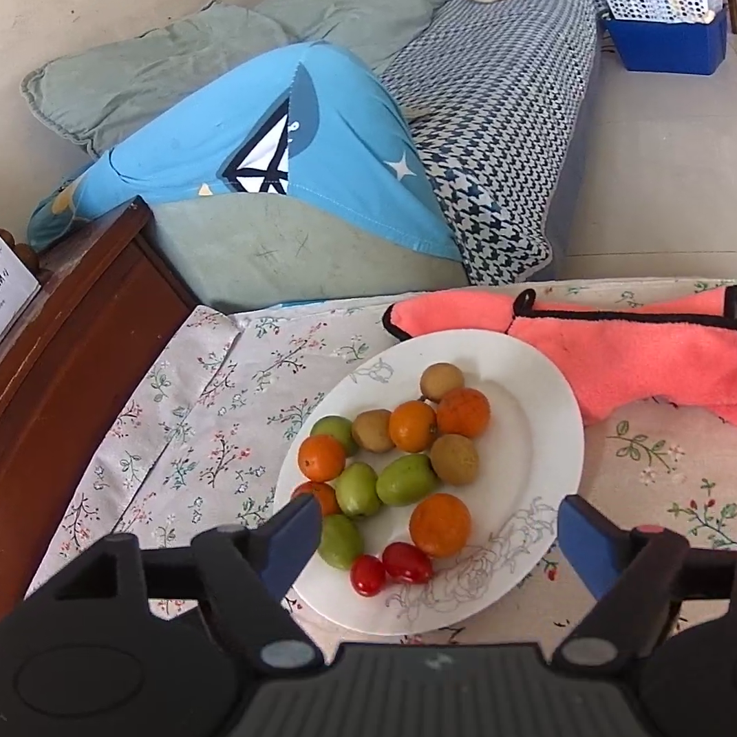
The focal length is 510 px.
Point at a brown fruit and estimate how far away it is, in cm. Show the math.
Location: (453, 455)
Edge pixels: (454, 434), (454, 484)
Apparent size = 484 - 434 = 50 px
Physical size ~ 2.8 cm
Depth = focal length * physical size / apparent size = 510 * 2.8 / 50 = 28.6 cm
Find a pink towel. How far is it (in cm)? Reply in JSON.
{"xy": [706, 350], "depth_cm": 24.1}
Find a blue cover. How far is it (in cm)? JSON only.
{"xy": [301, 120], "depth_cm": 34.3}
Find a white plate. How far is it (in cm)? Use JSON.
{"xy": [530, 446], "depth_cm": 28.0}
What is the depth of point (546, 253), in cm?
62.1
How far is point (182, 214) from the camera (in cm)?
45.9
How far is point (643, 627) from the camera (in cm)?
6.0
